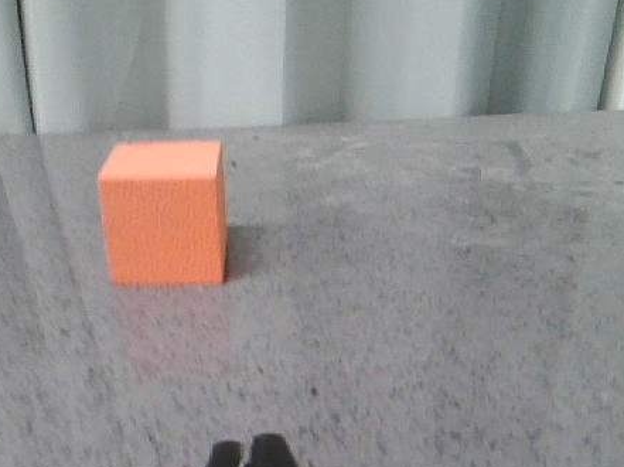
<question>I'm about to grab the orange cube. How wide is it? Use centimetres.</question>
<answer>It measures about 6.3 cm.</answer>
